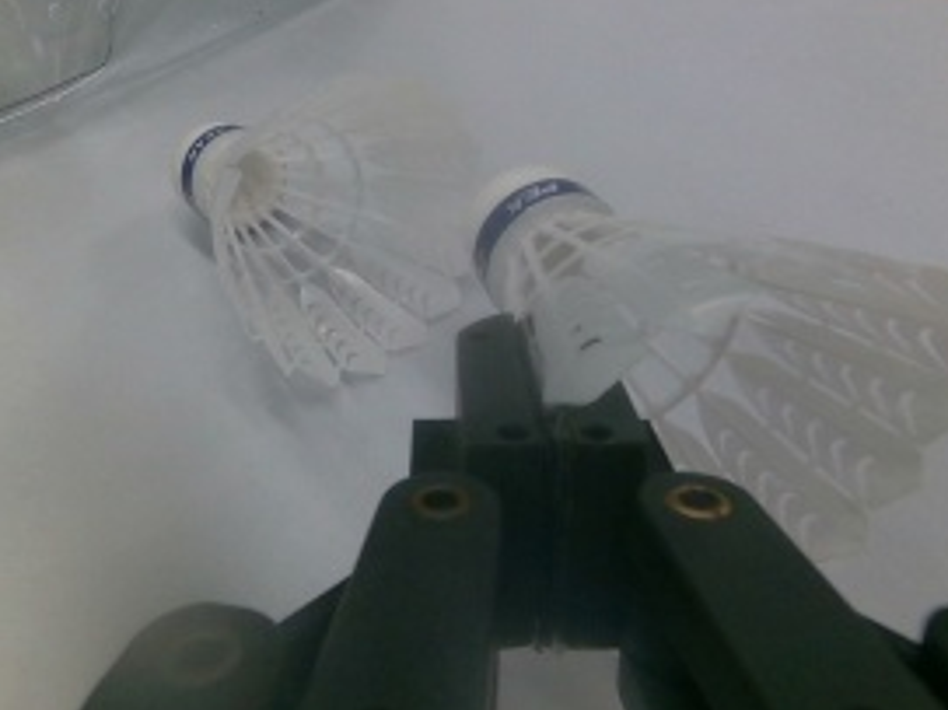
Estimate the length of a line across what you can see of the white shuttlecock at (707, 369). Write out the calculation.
Real size ≈ 6.7 cm
Edges: (525, 323), (942, 429)
Apparent size = √((942 - 525)² + (429 - 323)²) = 430 px
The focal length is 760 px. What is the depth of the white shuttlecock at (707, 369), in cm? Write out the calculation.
Depth = focal length × real size / apparent size = 760 × 6.7 / 430 = 11.8 cm
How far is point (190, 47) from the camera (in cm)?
26.0
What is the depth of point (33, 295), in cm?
19.2
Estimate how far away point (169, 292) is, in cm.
18.9
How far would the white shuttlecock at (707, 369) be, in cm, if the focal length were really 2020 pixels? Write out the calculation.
Depth = focal length × real size / apparent size = 2020 × 6.7 / 430 = 31.5 cm
